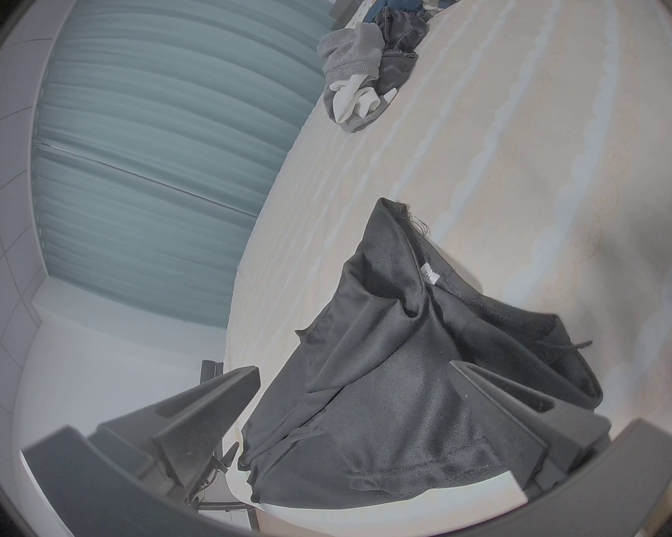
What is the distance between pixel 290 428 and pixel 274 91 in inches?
66.06

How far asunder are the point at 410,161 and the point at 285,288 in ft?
1.066

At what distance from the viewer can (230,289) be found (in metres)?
2.065

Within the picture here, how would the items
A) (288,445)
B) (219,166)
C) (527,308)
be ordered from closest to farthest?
(527,308) → (288,445) → (219,166)

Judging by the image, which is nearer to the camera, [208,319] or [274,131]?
[274,131]

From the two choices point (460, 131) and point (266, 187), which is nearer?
point (460, 131)

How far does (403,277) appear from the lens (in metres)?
0.154

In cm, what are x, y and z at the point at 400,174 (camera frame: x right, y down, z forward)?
(7.0, -10.3, 20.7)

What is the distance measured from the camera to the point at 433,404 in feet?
0.327

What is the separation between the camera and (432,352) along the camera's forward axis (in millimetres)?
113

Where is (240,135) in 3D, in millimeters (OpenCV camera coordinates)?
(-683, -930, 1223)

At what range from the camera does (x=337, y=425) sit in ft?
0.525

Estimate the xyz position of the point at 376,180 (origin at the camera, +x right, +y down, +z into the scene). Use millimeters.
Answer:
(50, -111, 243)

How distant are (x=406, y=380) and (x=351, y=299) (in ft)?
0.280

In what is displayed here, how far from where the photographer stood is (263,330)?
48.4 centimetres

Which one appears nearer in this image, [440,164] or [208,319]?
[440,164]

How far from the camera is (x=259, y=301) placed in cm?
59.0

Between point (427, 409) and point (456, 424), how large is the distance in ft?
0.063

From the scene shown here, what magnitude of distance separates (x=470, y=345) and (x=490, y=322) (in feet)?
0.062

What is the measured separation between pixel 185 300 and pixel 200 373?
2.748 ft

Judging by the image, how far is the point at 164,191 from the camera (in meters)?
1.288

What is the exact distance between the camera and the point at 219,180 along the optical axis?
1385 mm

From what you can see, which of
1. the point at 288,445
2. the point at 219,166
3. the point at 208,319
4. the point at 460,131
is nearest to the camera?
the point at 460,131
